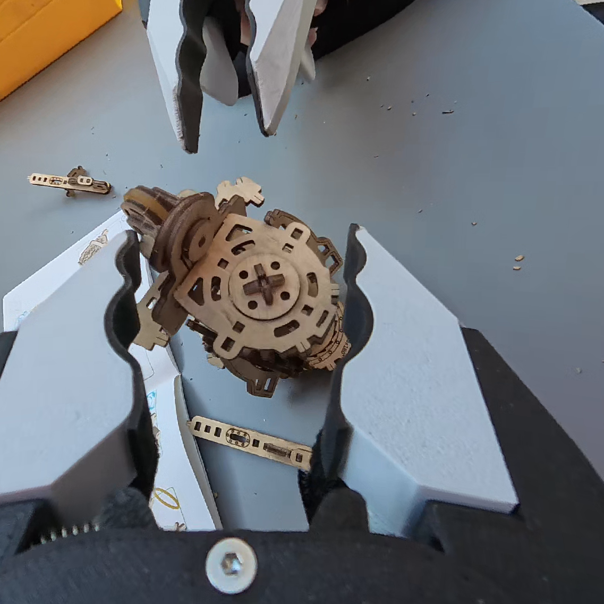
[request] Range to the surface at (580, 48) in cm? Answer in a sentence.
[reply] The estimated depth of the surface at (580, 48) from the camera is 22.9 cm.
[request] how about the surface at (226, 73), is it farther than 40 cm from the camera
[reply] Nope
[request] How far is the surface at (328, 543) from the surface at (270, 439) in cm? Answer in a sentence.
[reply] The actual distance between the surface at (328, 543) and the surface at (270, 439) is close to 15.7 cm.
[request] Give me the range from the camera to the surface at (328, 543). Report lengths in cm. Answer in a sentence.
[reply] Seen from the camera, the surface at (328, 543) lies at a depth of 5.6 cm.
